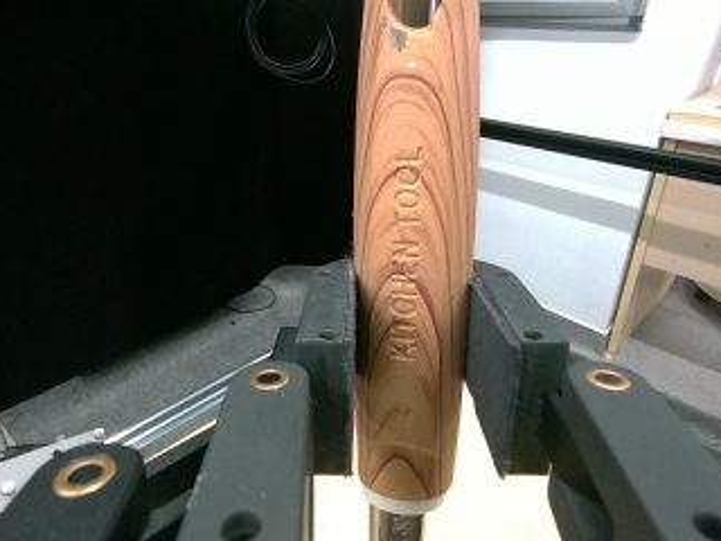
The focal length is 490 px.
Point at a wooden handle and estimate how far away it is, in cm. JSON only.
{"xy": [417, 91], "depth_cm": 8.6}
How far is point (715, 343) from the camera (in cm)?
152.0
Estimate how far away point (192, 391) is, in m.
1.44
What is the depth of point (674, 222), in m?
1.25
